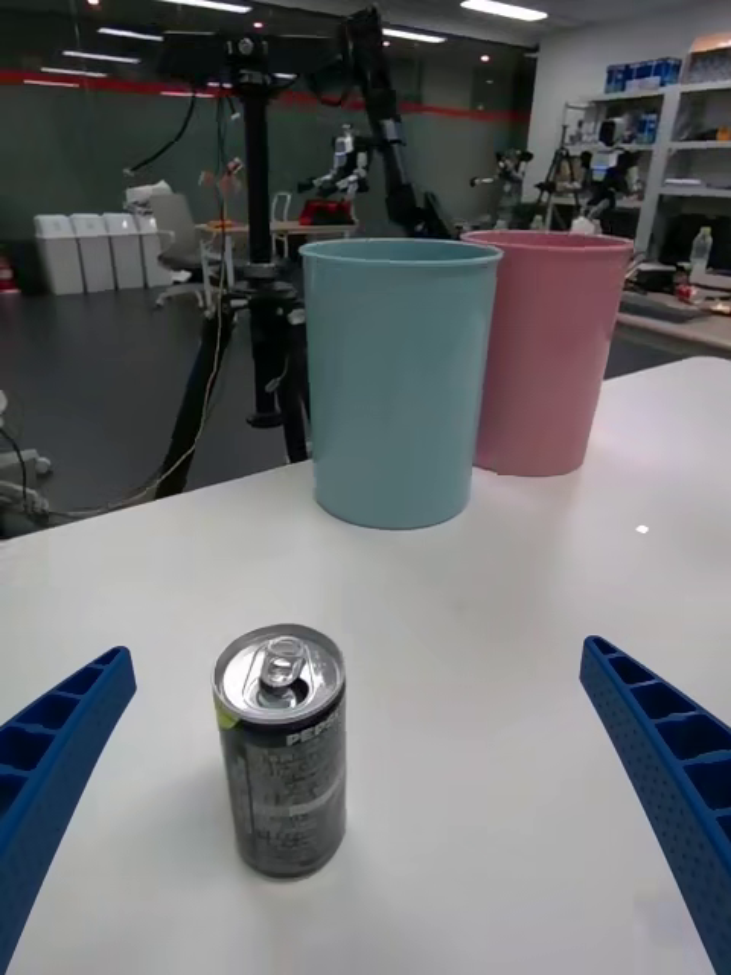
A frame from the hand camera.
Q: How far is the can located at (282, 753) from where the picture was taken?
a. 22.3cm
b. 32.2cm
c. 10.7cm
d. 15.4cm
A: a. 22.3cm
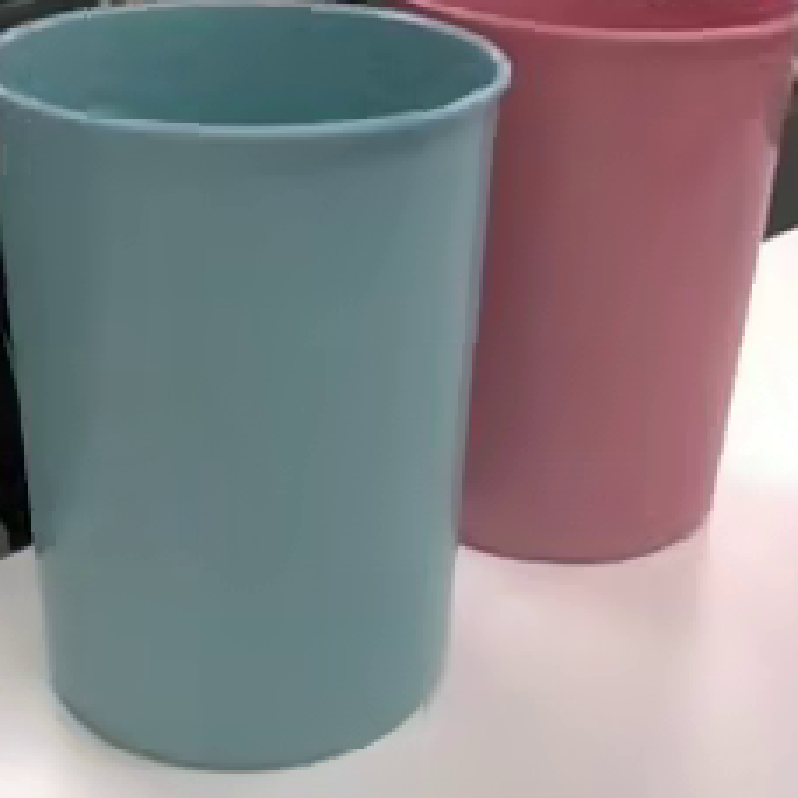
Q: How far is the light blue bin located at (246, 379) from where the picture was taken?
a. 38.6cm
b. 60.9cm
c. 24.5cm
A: a. 38.6cm
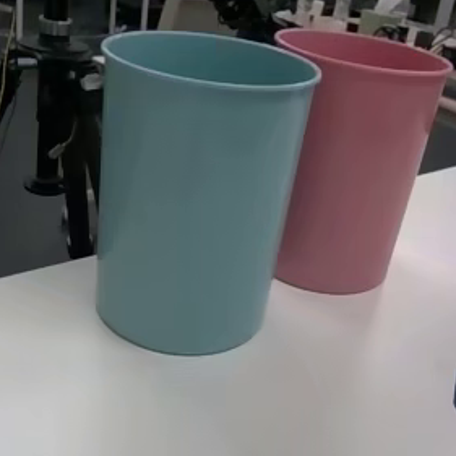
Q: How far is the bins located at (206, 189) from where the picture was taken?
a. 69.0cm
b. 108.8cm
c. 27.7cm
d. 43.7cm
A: d. 43.7cm
